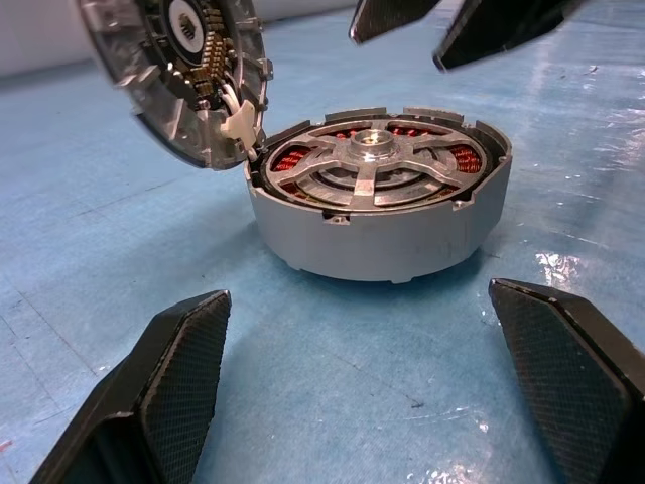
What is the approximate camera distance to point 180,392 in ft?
0.240

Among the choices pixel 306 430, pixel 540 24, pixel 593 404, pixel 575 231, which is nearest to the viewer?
pixel 593 404

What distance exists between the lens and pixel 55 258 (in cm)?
16.6

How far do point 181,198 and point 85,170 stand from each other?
86 mm

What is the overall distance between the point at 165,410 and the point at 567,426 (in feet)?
0.237

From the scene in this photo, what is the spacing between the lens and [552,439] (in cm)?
7.8

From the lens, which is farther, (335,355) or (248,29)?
(248,29)

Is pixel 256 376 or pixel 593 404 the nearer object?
pixel 593 404

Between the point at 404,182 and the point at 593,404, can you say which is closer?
the point at 593,404

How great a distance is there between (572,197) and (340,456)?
0.508 feet

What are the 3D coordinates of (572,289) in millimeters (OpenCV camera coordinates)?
(83, 15, 131)

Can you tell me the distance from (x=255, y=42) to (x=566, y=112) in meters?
0.214

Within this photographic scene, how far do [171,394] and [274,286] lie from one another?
0.241 feet

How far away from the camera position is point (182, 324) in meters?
0.079

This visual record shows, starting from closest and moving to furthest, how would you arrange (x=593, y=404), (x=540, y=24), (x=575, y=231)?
(x=593, y=404) → (x=540, y=24) → (x=575, y=231)

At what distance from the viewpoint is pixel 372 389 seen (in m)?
0.106

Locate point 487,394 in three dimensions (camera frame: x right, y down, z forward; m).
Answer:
(0.043, 0.039, 0.103)

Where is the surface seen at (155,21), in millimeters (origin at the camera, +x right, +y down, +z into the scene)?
(-48, -64, 114)

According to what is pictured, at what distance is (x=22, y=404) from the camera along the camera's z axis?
0.109 meters

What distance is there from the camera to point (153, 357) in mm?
70

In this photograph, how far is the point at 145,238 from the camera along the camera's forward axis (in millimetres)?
173

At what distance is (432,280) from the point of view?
0.138 meters

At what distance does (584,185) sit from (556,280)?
78 millimetres
